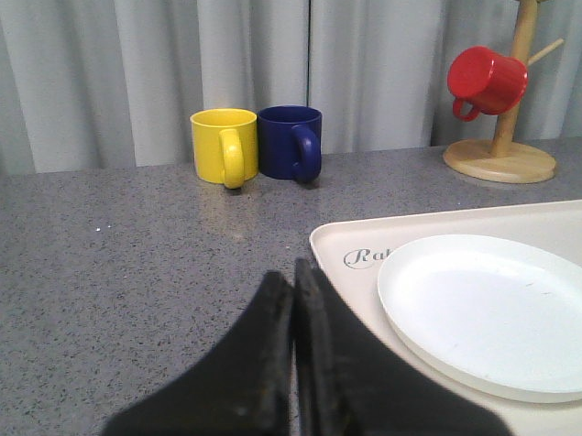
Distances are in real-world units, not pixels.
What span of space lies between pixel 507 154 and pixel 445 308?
0.37 m

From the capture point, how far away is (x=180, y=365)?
32.4 centimetres

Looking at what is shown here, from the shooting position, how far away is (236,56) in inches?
24.33

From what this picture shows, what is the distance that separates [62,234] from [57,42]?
0.862 feet

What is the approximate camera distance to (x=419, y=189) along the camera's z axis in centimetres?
58.6

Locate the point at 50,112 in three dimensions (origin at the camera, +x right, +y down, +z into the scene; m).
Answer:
(-0.324, -0.143, 0.607)

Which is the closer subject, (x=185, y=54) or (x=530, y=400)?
(x=530, y=400)

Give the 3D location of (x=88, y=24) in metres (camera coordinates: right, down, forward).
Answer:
(-0.270, -0.259, 0.595)

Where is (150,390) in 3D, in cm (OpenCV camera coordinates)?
(-9.3, 11.4, 30.5)

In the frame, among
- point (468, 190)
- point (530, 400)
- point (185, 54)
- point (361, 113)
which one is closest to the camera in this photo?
point (530, 400)

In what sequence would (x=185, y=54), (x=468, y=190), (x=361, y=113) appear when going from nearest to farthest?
(x=468, y=190), (x=185, y=54), (x=361, y=113)

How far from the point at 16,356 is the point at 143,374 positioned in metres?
0.10

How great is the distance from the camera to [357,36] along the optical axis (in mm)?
631

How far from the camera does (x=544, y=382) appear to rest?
1.001 ft

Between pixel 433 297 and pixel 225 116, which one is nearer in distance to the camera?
pixel 433 297

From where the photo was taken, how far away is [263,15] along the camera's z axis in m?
0.61

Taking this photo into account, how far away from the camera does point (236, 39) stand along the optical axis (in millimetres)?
609

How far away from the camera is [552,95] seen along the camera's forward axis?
72.0 centimetres

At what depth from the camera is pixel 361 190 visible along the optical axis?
1.909ft

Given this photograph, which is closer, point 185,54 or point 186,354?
point 186,354

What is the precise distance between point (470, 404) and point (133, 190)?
574 mm

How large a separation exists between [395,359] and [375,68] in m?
0.64

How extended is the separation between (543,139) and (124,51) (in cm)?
67.2
